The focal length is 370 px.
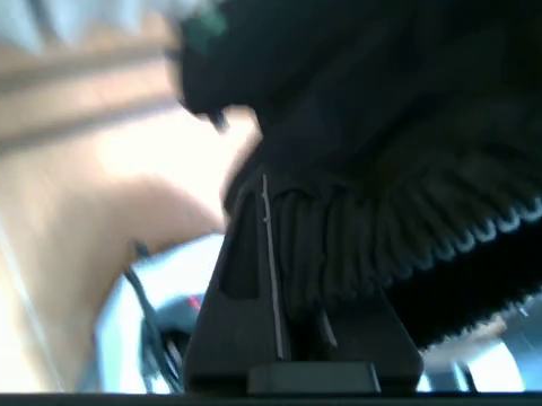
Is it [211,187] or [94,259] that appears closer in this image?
[94,259]

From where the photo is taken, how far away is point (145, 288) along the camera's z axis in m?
0.81

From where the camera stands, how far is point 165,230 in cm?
109.5

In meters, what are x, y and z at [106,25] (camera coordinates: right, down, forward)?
(-0.494, -0.535, 1.080)

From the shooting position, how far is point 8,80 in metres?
0.96

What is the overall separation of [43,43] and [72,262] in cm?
62.0

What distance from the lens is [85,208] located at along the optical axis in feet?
3.32

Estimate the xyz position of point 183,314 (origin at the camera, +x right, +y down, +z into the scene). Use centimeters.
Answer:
(-20.3, 25.5, 84.2)

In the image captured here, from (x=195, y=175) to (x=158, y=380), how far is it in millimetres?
597

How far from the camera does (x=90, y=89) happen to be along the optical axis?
1.05 m

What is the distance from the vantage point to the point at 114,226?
103.5 cm

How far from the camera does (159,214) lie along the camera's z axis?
110.1 cm

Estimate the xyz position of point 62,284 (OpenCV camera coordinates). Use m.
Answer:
(-0.555, 0.218, 0.953)

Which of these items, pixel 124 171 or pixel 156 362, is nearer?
pixel 156 362

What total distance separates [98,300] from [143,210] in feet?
0.92

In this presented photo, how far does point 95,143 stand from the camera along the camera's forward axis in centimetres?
104.5

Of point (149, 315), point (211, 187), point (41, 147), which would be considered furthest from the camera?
point (211, 187)

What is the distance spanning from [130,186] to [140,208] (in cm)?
7.0

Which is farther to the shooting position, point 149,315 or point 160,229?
point 160,229

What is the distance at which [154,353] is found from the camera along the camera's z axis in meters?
0.81

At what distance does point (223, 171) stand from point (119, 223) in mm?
355

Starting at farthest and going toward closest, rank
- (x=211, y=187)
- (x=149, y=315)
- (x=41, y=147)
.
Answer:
(x=211, y=187) → (x=41, y=147) → (x=149, y=315)

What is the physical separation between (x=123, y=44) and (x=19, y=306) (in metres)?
0.80
